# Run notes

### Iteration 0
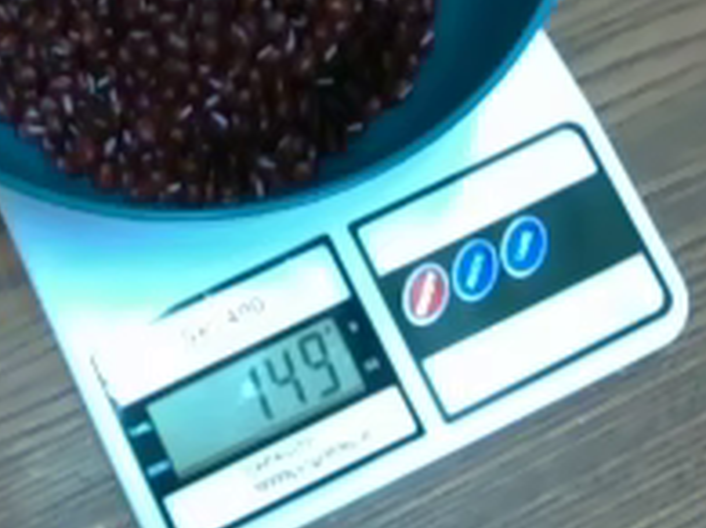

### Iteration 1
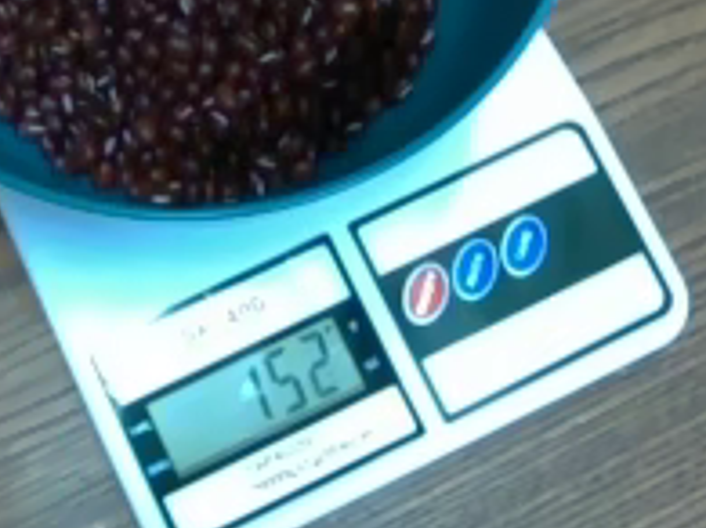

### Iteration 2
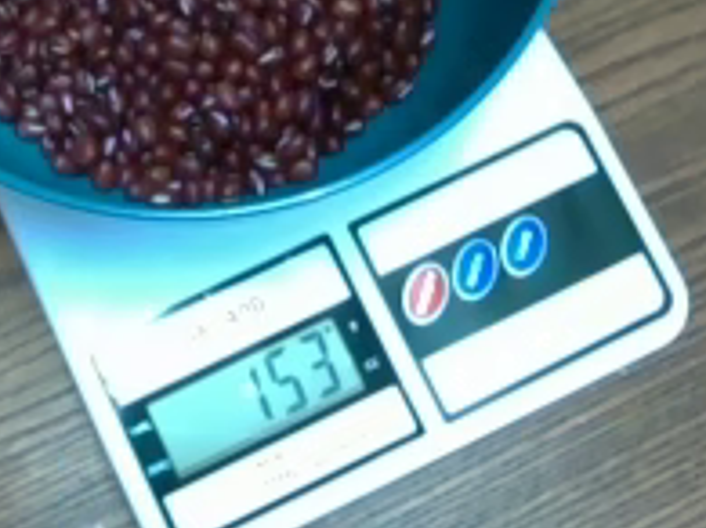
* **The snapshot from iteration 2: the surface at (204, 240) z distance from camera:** 0.302 m.
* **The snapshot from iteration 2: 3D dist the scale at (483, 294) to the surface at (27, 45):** 0.132 m.

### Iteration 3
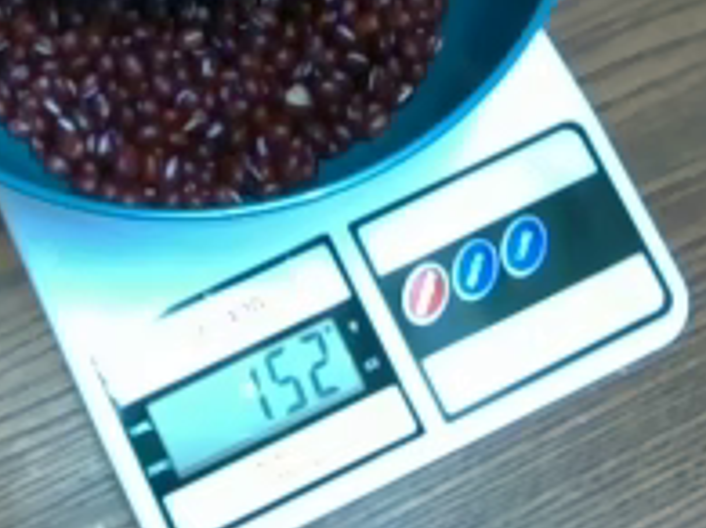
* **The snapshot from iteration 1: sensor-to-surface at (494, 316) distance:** 0.312 m.
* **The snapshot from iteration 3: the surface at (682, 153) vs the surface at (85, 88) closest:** The surface at (85, 88).
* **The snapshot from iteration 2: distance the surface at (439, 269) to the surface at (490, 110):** 0.045 m.
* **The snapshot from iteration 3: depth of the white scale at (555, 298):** 0.315 m.
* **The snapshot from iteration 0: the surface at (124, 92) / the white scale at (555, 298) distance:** 0.122 m.
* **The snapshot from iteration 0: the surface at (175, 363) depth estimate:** 0.297 m.
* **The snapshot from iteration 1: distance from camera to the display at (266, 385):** 0.300 m.
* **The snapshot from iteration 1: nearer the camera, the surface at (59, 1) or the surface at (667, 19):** The surface at (59, 1).
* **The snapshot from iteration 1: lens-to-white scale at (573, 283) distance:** 0.316 m.
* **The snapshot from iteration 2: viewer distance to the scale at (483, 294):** 0.312 m.
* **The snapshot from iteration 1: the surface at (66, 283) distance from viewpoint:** 0.297 m.
